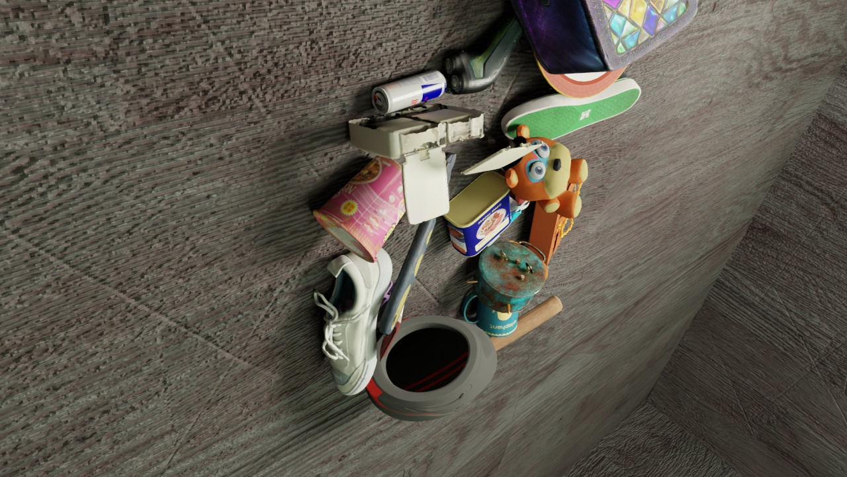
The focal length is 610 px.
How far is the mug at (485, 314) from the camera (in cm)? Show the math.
Opposite edges: (461, 304), (515, 328)
Real size parallel to the image plane ≈ 11.5 cm
Size in the image = √((515 - 461)² + (328 - 304)²) = 59 px
Distance from the camera = focal length × real size / size in the image = 610 × 11.5 / 59 = 118.9 cm
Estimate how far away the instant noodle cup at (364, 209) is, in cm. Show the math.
Opposite edges: (326, 231), (400, 165)
Real size parallel to the image plane ≈ 12.2 cm
Size in the image = √((400 - 326)² + (231 - 165)²) = 99 px
Distance from the camera = focal length × real size / size in the image = 610 × 12.2 / 99 = 75.2 cm
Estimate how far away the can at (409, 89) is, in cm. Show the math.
Opposite edges: (372, 103), (446, 80)
Real size parallel to the image plane ≈ 9.2 cm
Size in the image = √((446 - 372)² + (103 - 80)²) = 77 px
Distance from the camera = focal length × real size / size in the image = 610 × 9.2 / 77 = 72.9 cm
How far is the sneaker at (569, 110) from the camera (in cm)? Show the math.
Opposite edges: (501, 129), (641, 94)
Real size parallel to the image plane ≈ 22.4 cm
Size in the image = √((641 - 501)² + (129 - 94)²) = 144 px
Distance from the camera = focal length × real size / size in the image = 610 × 22.4 / 144 = 94.9 cm
